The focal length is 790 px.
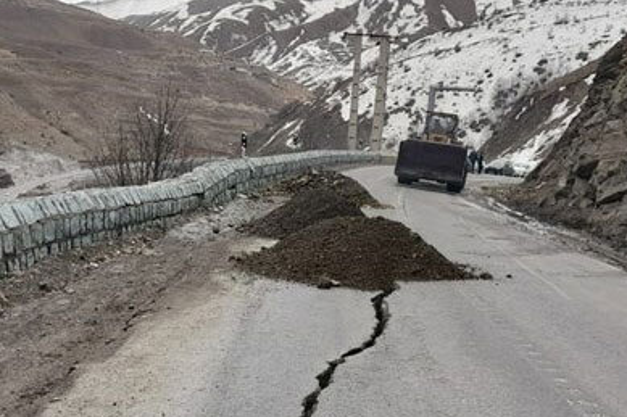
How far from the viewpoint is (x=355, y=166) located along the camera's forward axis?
42565mm

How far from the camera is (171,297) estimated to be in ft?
30.0

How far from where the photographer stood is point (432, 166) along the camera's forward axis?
3008cm

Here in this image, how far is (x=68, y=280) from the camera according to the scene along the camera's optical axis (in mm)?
9901

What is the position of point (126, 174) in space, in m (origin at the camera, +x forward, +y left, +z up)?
(23.67, 5.54, 0.99)

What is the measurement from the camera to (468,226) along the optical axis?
18.3 metres

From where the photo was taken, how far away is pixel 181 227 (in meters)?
15.3

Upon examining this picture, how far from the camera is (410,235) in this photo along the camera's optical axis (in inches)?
489

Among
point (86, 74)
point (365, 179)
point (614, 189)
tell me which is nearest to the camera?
point (614, 189)

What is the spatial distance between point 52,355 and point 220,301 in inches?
99.7

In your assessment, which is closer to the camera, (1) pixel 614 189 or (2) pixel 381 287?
(2) pixel 381 287

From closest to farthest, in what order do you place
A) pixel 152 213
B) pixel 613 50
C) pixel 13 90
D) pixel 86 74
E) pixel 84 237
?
pixel 84 237 → pixel 152 213 → pixel 613 50 → pixel 13 90 → pixel 86 74

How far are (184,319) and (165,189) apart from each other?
7588mm

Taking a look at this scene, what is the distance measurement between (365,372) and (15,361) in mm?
2860

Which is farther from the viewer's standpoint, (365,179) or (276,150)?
(276,150)

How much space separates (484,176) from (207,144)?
35.3m

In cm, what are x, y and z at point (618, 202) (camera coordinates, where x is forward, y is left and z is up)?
(1828, -711, 15)

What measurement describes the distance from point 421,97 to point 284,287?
70.0 meters

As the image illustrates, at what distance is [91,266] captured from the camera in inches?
431

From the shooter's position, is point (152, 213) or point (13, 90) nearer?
point (152, 213)

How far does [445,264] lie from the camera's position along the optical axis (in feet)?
37.0

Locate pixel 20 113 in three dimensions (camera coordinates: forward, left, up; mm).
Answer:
(57143, 20900, 6755)

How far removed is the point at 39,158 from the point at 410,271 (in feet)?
146
